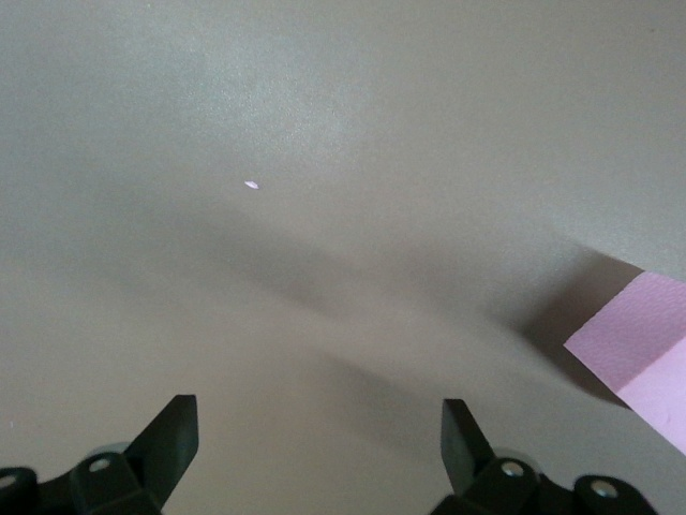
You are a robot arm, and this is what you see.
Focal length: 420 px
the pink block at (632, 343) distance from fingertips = 15.0 centimeters
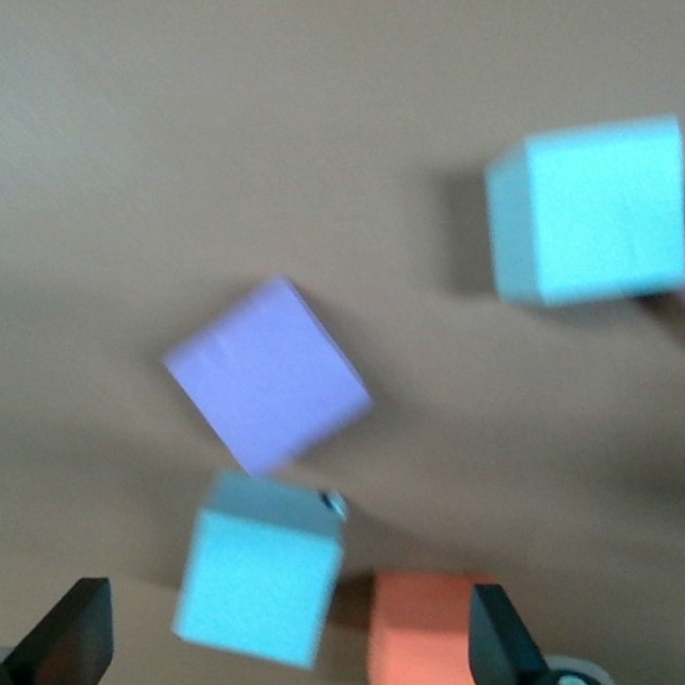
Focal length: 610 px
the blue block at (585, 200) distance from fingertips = 18.5 centimeters
